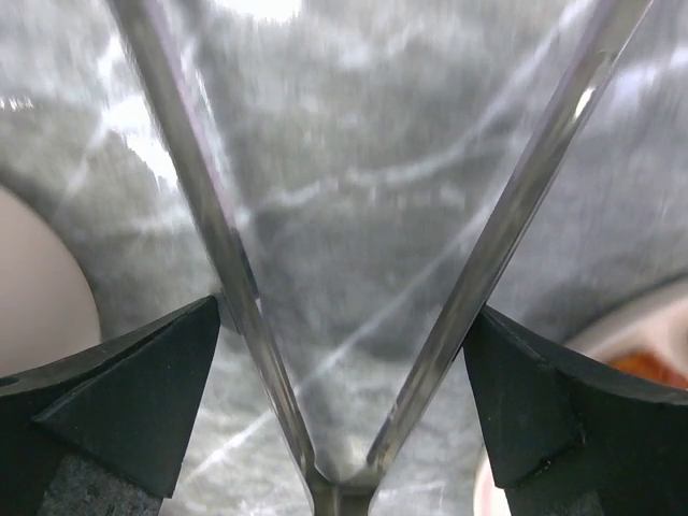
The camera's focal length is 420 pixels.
In this image, the depth of the surface at (133, 94) is roughly 12.1 cm.
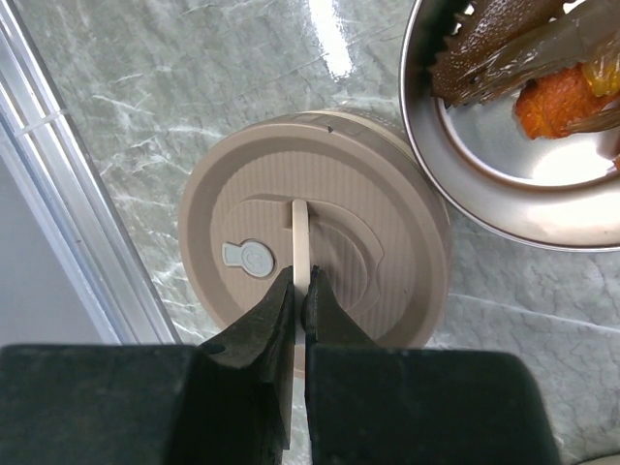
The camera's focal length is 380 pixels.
In this image, the depth of the surface at (166, 232) is roughly 28.3 cm.
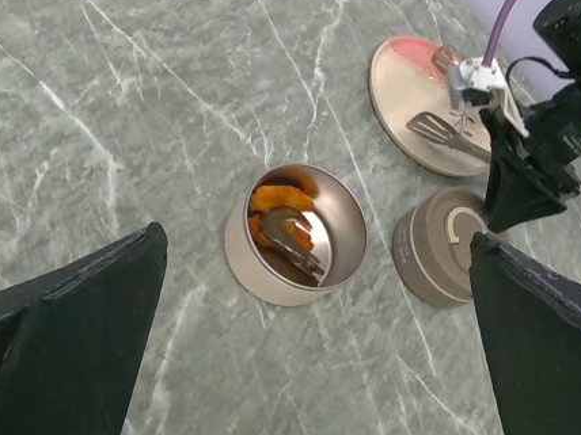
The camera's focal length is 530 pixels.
In this image, the depth of the surface at (139, 4) is roughly 54.3 cm.
